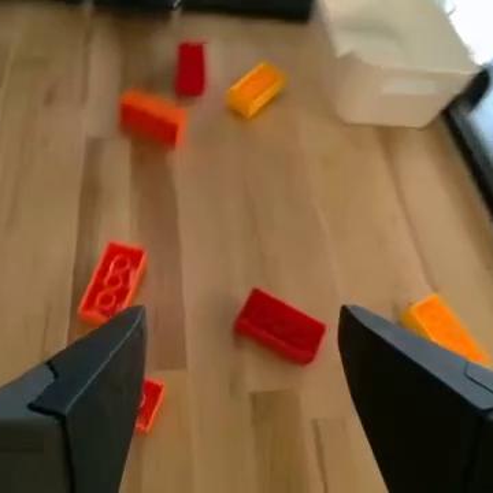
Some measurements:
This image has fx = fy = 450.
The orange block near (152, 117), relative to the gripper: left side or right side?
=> left
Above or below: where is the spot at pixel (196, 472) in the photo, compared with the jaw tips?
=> below
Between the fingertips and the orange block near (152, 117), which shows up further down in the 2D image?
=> the fingertips
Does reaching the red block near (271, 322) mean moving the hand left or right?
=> right
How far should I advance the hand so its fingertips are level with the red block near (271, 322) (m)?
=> 0.202
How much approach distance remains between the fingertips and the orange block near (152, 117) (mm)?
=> 345
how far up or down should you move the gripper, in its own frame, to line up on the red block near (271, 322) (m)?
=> down by 0.116
